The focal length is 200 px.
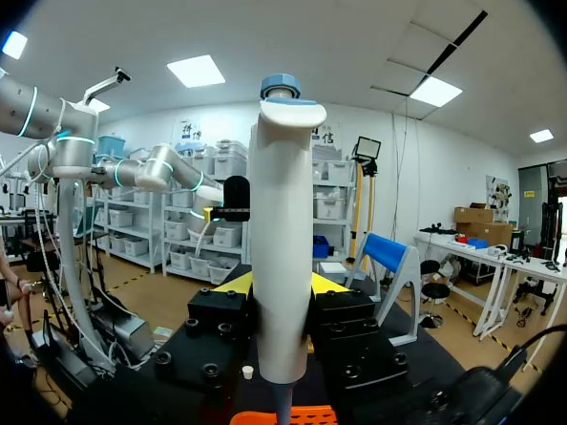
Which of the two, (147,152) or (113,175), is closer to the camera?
(113,175)

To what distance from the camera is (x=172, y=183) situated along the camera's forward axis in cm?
267.7

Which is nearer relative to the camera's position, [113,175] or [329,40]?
[113,175]

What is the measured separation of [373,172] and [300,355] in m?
2.352

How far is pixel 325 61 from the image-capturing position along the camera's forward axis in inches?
66.60

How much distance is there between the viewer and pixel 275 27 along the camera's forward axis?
1.220 meters

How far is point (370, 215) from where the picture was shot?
7.390ft

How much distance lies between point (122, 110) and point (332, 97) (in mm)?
3767

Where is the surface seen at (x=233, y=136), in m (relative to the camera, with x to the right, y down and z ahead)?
(-0.740, -1.117, 2.751)

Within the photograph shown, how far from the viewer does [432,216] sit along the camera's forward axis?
8.561ft

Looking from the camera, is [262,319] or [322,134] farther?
[322,134]

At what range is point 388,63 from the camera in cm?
149.0

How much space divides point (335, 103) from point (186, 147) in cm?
239.7

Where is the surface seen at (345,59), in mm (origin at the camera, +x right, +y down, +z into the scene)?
(658, -1598, 1602)

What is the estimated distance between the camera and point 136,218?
112.14 inches

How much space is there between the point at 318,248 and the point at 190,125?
8.759ft

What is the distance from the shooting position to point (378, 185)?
8.684 ft

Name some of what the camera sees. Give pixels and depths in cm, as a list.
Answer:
- white pipette (282, 264): 8.9 cm
